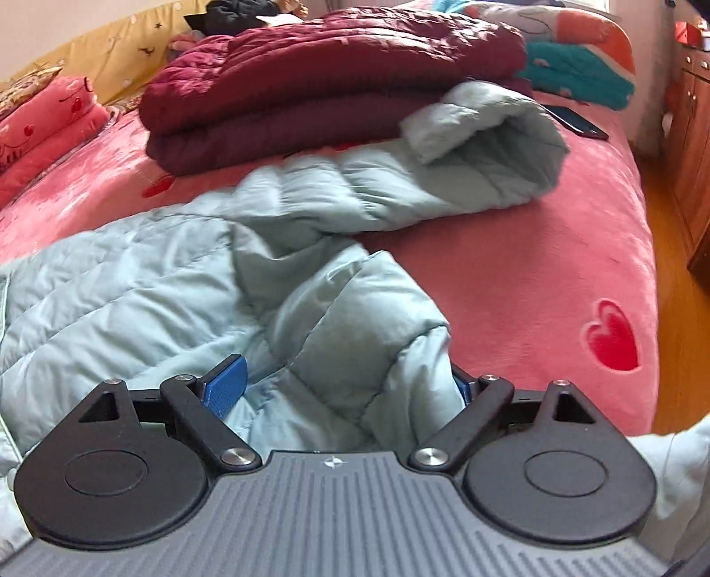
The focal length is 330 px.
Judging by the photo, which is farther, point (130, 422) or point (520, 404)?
point (520, 404)

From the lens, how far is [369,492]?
4.8cm

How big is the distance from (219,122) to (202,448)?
415mm

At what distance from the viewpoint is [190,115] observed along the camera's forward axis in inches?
13.33

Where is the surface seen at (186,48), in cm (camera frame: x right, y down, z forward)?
(-81.4, -120.5, 111.2)

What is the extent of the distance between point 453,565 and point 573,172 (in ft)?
1.21

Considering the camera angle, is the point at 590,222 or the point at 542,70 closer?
the point at 590,222

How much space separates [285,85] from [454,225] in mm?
265

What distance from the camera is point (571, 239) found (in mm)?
212

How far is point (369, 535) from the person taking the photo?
3.8 cm

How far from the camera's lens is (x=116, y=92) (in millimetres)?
1092

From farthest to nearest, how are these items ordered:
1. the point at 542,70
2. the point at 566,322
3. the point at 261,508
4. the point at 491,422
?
the point at 542,70
the point at 566,322
the point at 491,422
the point at 261,508

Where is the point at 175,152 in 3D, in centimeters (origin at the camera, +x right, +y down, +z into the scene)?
(-24.0, -19.2, 36.8)

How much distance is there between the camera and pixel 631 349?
5.98 inches

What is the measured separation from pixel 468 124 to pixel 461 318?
0.15 metres

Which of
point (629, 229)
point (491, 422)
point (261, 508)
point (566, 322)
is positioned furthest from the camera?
point (629, 229)

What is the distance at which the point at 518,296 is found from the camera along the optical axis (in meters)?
0.19

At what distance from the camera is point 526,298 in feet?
0.60

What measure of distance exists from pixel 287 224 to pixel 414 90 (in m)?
0.27

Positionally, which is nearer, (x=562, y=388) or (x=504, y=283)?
(x=562, y=388)

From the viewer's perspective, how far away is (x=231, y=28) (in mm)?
1020

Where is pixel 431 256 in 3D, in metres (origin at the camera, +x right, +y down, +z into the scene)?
(0.053, -0.026, 0.215)

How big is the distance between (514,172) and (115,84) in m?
1.85
